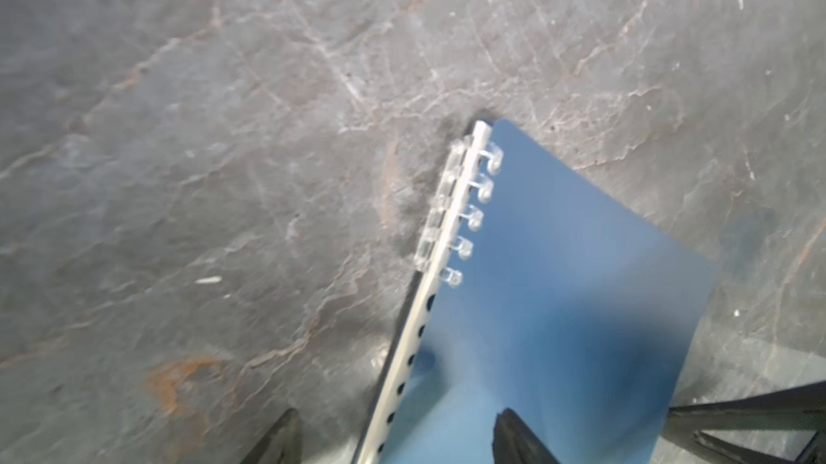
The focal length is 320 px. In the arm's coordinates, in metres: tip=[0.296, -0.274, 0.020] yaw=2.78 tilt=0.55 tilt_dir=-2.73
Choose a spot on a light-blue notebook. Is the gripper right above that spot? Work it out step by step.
Light-blue notebook: pixel (560, 334)
Spot straight below the gripper: (387, 398)
Error right in the image ~ 0.077 m
Error up in the image ~ 0.010 m
Image right, in the arm's axes = (cos(yaw), sin(yaw)) = (cos(2.78), sin(2.78)) = (-0.935, 0.354)
Image up, in the arm's axes = (-sin(yaw), cos(yaw)) = (-0.354, -0.935)
Move = error right * image right + error up * image up = 0.077 * (-0.935, 0.354) + 0.010 * (-0.354, -0.935) = (-0.076, 0.018) m
New position = tip + move = (0.296, -0.274) + (-0.076, 0.018) = (0.220, -0.256) m
Length of the move = sqrt((-0.076)**2 + 0.018**2) = 0.078 m
Lined up (within 0.02 m)? 0.078 >= 0.02, so no
